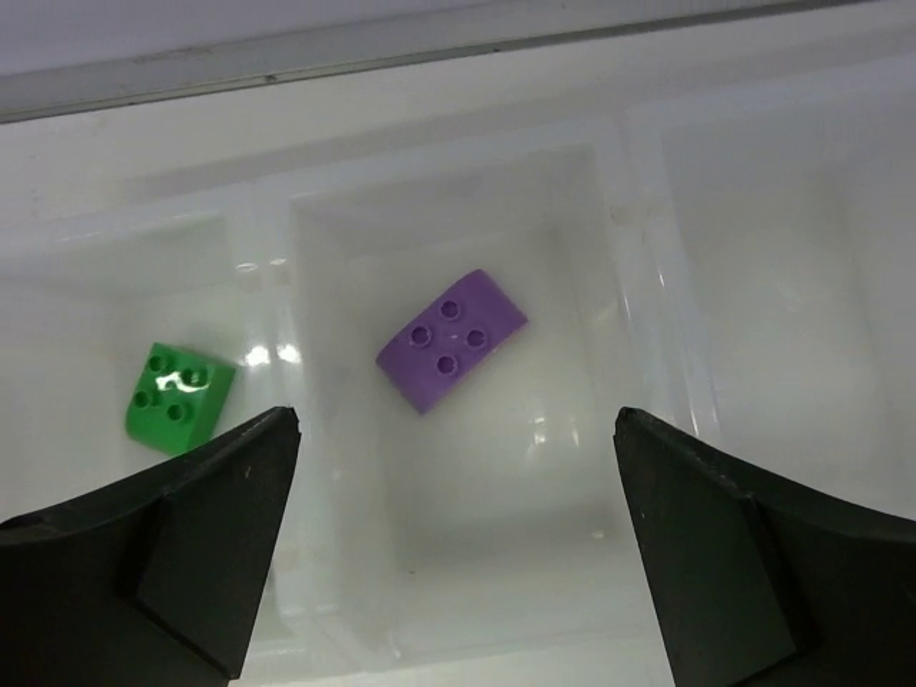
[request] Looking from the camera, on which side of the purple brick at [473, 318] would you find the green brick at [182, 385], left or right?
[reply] Left.
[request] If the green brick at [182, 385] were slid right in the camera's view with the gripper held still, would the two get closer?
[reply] Yes.
